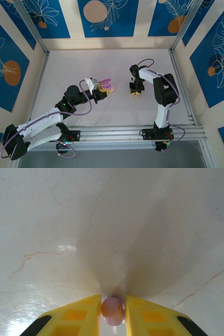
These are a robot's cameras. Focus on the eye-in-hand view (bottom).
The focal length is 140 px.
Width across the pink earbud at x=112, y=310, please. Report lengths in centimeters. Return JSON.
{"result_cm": 1.5}
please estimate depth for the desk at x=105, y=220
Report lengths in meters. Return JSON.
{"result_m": 0.065}
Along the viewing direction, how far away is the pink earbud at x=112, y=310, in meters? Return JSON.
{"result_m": 0.089}
